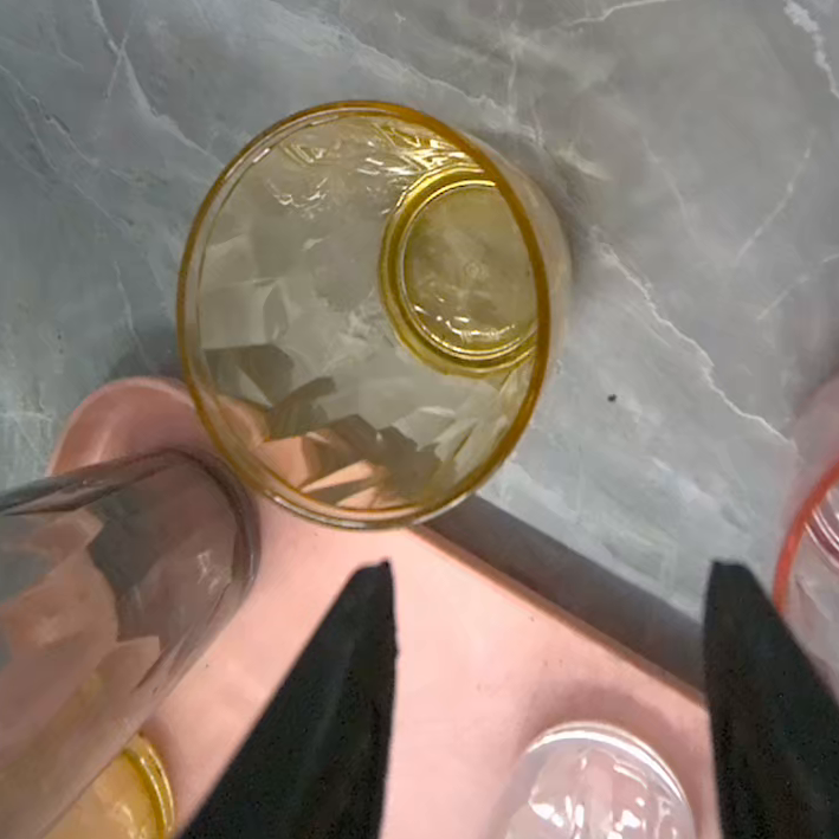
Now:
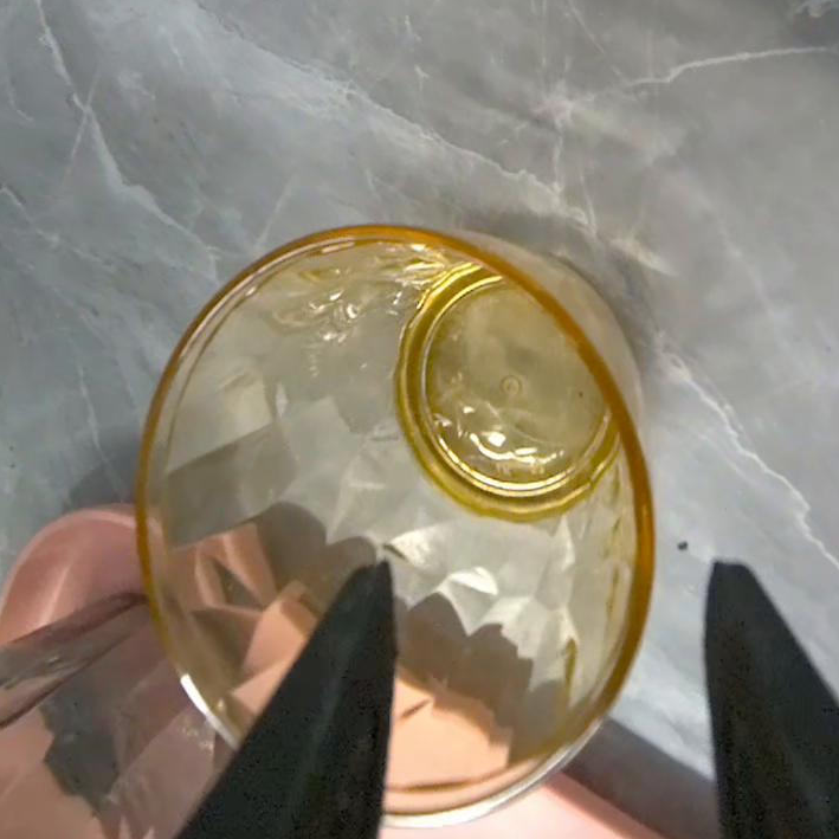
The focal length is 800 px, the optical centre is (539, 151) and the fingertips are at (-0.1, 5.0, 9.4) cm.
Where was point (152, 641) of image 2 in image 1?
[178, 477]
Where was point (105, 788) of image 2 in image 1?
[134, 581]
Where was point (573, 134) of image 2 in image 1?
[524, 65]
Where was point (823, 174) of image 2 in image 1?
[725, 94]
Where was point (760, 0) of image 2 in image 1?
out of view
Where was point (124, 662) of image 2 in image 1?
[157, 486]
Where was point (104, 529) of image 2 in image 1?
[139, 394]
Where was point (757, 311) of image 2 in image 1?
[672, 206]
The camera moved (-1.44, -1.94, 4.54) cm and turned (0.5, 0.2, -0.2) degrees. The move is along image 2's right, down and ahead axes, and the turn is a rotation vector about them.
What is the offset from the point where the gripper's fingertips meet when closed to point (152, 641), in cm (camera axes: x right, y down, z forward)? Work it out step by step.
Same point in image 1: (178, 477)
Lens distortion: small
Without the rotation = (178, 477) rotated by (-0.5, -0.2, 0.2) degrees = (172, 484)
Shift in y = 484 - 641 = -157 px
Pixels from centre = 484 - 151 = 333 px
Depth = (focal length * move down - pixels from centre * move ahead) / shift = (800 * (-1.94) - 333 * 4.54) / (-157) = (-1552 - 1511.82) / (-157) = -3063.82 / (-157) = 19.5 cm
Right of the camera ~ -9.5 cm
Down from the camera ~ 11.3 cm
From the fingertips = (right, down, depth) - fingertips = (-9.5, 11.3, 19.5) - (-0.1, 5.0, 9.4) = (-9.4, 6.3, 10.1) cm
Would the fingertips close on that exact spot? no
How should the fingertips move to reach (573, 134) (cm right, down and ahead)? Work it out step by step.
Same point in image 1: (524, 65)
Lens distortion: small, but non-square pixels can throw off triangulation
Estimated depth ~ 21.0 cm
Right of the camera = (x - centre x) * depth / focal length = (573 - 539) * 21.0 / 800 = 0.9 cm
Down from the camera = (y - centre y) * depth / focal length = (134 - 151) * 21.0 / 800 = -0.4 cm
From the fingertips = (right, down, depth) - fingertips = (0.9, -0.4, 21.0) - (-0.1, 5.0, 9.4) = (1.0, -5.4, 11.6) cm
Would the fingertips close on that exact spot? no
